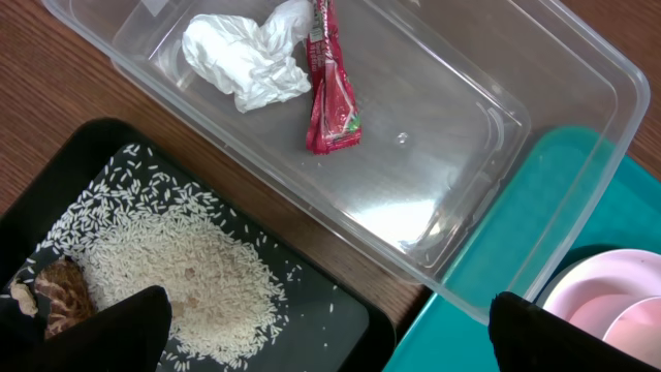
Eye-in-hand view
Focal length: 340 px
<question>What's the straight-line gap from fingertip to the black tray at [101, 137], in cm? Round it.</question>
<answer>Approximately 23 cm.</answer>
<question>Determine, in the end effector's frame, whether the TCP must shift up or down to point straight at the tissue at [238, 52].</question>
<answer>It's up in the gripper's frame.</answer>
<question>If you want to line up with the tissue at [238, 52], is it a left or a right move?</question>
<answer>Confirmed: left.</answer>
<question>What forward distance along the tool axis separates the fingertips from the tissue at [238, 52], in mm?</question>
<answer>166 mm.</answer>
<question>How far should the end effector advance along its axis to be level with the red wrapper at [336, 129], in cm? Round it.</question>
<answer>Something like 18 cm.</answer>
